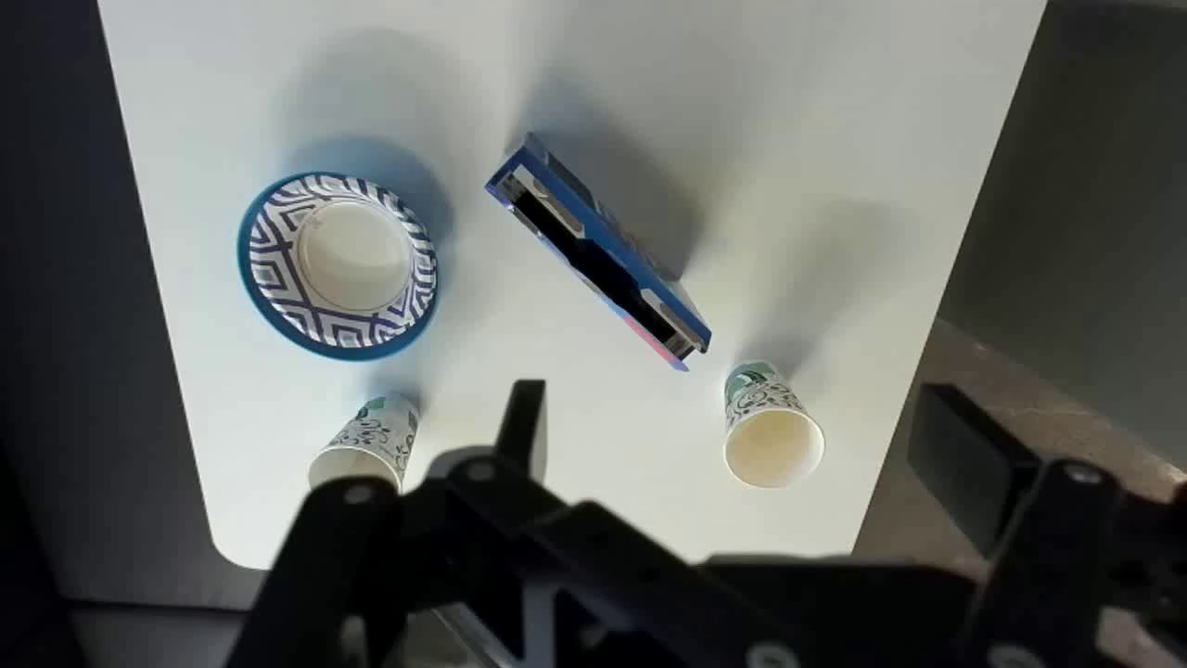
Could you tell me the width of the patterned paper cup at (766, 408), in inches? approx. 3.2 inches
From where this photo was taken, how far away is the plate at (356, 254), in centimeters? approx. 61.0 centimeters
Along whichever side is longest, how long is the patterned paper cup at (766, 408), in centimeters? approx. 12.0 centimeters
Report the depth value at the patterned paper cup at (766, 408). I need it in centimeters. approx. 60.8 centimeters
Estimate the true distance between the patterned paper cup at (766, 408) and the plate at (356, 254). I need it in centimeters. approx. 39.2 centimeters
